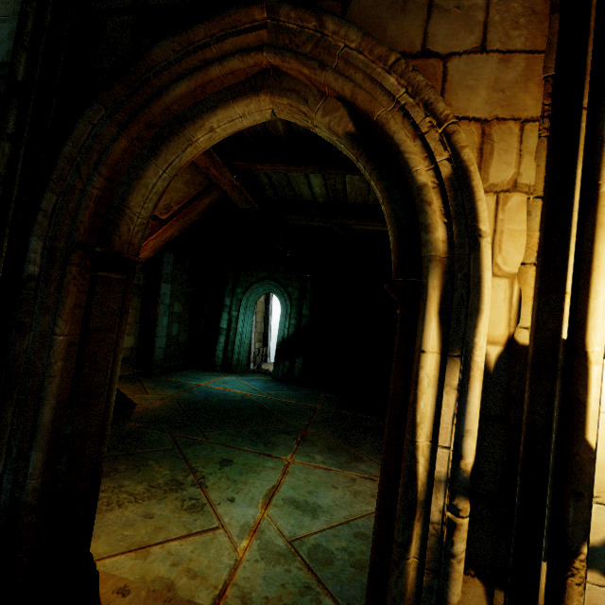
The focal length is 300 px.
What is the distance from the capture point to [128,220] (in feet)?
7.14

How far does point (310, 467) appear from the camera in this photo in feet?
19.3

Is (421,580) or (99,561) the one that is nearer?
(421,580)

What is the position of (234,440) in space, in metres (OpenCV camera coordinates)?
(-1.48, 3.03, 6.62)

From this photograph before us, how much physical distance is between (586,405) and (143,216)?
2797mm

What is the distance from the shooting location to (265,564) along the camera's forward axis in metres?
3.47

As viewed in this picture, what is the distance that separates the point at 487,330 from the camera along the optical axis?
1.45 metres

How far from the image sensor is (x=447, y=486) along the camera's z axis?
1463 mm

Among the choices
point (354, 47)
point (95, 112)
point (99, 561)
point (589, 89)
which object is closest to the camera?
point (589, 89)

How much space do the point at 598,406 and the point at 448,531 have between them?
0.85 meters

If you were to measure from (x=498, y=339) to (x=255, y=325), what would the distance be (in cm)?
1898

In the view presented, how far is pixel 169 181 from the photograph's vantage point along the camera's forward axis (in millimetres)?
2498

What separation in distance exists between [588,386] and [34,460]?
3.01 metres

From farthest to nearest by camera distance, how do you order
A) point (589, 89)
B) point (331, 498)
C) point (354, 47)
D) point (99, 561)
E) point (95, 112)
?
point (331, 498), point (99, 561), point (95, 112), point (354, 47), point (589, 89)

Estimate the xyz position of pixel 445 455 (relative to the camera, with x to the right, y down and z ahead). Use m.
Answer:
(0.70, 0.74, 1.47)

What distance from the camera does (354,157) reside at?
2006mm

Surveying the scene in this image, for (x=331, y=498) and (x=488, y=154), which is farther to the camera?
(x=331, y=498)

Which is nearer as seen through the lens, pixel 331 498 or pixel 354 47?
pixel 354 47

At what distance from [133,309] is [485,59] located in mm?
11853

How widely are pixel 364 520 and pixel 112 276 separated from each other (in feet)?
15.5

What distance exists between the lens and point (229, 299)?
542 inches

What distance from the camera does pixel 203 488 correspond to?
4762 millimetres

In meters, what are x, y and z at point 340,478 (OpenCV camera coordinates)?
(0.71, 3.28, 5.62)
